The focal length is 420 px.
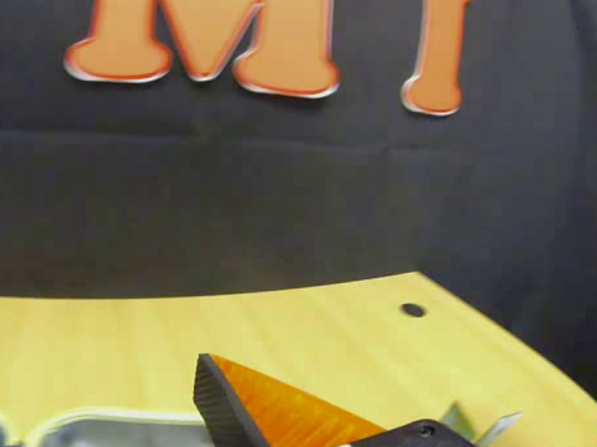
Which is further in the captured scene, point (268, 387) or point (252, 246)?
point (252, 246)

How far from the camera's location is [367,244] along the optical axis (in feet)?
2.715

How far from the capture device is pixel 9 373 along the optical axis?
1.321 ft

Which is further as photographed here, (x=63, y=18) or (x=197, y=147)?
(x=197, y=147)

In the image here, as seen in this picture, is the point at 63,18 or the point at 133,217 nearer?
the point at 63,18

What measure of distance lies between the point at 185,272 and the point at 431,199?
0.530m

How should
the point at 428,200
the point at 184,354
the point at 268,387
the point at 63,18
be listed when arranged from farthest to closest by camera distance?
the point at 428,200 > the point at 184,354 > the point at 63,18 > the point at 268,387

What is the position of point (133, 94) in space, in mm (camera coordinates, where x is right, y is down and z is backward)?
(-210, -197, -495)

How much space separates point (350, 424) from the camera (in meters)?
0.110

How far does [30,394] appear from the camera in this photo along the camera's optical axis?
38.7 cm

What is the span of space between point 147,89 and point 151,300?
396 mm

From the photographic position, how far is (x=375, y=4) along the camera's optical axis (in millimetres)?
602

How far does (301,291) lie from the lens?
0.799 meters

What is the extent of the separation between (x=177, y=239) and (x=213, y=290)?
140 millimetres

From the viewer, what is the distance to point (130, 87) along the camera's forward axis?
19.21 inches

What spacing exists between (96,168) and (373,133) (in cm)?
46.7

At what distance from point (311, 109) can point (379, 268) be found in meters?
0.413

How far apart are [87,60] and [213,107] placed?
0.192 m

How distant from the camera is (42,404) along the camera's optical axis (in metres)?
0.378

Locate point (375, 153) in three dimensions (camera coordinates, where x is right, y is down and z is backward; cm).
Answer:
(14.4, -13.1, -73.6)

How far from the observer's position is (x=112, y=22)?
1.396 ft

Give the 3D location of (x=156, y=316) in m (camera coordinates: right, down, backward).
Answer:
(-0.215, 0.172, -0.624)

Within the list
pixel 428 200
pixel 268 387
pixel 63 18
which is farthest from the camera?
pixel 428 200
